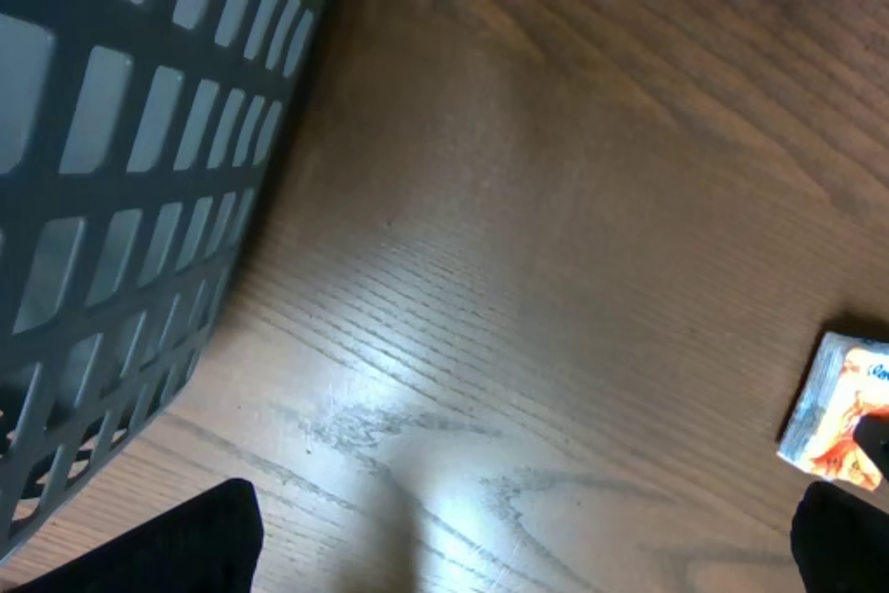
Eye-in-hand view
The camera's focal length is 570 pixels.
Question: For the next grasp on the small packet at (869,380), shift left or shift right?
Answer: right

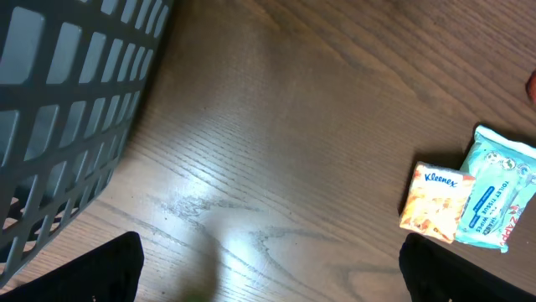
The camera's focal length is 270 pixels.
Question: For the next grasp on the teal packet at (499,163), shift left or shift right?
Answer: right

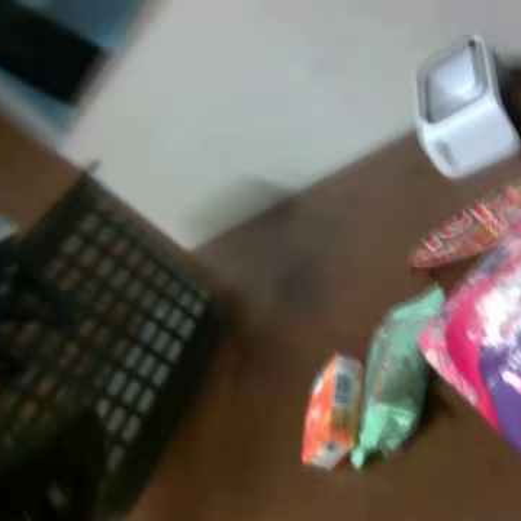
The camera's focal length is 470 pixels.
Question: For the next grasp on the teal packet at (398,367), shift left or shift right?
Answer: right

